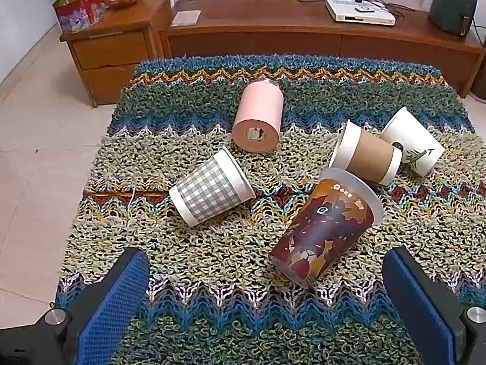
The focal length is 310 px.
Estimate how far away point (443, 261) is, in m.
0.330
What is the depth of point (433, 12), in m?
1.389
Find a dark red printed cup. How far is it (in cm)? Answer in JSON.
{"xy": [322, 227], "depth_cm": 29.5}
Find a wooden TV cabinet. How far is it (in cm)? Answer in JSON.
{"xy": [312, 30], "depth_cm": 130.2}
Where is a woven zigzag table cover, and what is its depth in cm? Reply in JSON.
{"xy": [262, 358], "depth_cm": 27.2}
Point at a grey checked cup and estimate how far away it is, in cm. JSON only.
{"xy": [211, 187], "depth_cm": 33.6}
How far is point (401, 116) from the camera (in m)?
0.392
